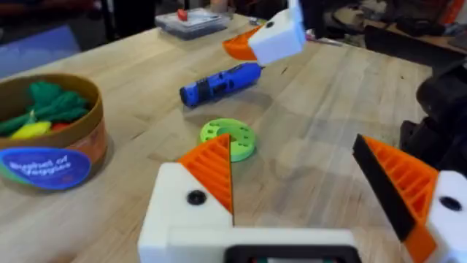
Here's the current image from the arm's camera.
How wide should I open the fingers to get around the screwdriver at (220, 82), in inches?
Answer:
~1.8 inches.
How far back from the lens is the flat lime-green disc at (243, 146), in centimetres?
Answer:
~40.1 centimetres.
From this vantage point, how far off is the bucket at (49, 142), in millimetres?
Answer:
~268 millimetres.
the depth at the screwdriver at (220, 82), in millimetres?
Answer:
~513 millimetres.
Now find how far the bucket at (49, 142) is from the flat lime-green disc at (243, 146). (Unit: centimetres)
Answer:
~24.1 centimetres.
